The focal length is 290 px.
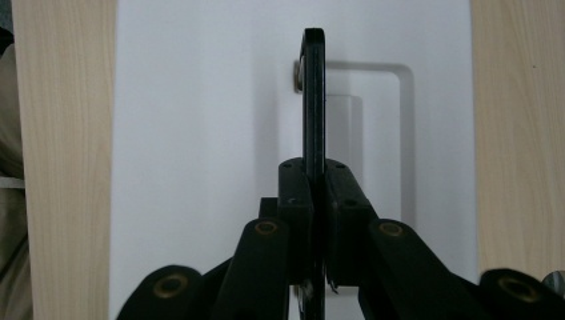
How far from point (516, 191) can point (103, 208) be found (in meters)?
0.412

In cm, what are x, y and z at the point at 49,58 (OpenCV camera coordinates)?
(-21.8, -9.6, 27.0)

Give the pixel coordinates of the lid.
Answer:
(201, 134)

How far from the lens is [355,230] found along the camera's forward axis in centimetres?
7.6

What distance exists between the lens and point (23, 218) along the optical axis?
1.116ft

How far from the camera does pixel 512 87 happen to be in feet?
0.990

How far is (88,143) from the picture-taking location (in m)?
0.269

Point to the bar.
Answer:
(313, 100)

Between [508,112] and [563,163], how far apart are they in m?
0.079

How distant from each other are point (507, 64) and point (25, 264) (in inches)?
23.17

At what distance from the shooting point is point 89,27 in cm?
27.3

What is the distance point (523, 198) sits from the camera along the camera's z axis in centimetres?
30.0

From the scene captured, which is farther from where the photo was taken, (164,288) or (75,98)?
(75,98)

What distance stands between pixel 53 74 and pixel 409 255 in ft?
1.096

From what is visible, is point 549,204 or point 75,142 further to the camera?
point 549,204

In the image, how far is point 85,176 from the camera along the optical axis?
0.880ft

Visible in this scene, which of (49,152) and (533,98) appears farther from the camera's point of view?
(533,98)

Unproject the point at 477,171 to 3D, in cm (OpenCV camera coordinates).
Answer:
(20.2, 1.2, 29.7)

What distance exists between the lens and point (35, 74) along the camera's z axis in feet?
0.881
